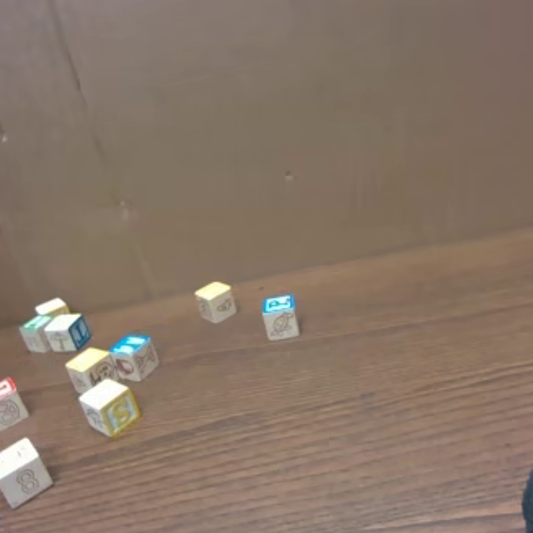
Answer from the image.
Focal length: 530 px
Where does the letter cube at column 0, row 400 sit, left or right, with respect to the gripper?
Left
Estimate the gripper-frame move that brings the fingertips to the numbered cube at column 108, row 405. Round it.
Left 5 inches, then down 7 inches, then forward 10 inches
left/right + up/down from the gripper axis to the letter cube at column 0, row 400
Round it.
Left 9 inches, then down 8 inches
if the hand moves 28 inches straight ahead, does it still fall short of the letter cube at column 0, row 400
No
